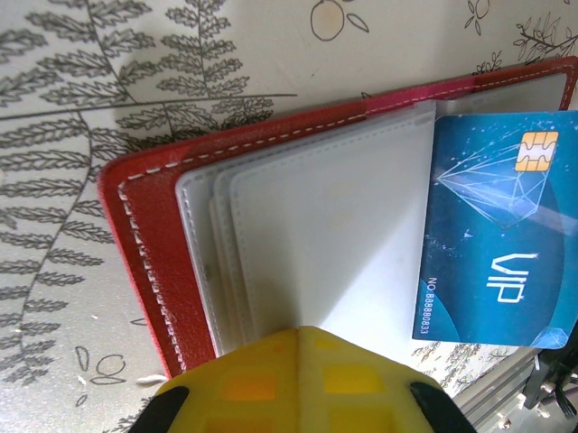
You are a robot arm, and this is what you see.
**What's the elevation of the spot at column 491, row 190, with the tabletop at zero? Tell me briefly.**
Its height is 20 mm.

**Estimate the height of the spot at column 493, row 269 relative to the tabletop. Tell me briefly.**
Its height is 25 mm.

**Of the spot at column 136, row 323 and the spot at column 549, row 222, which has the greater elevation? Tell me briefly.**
It's the spot at column 549, row 222.

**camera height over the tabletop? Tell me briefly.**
The camera is at 66 mm.

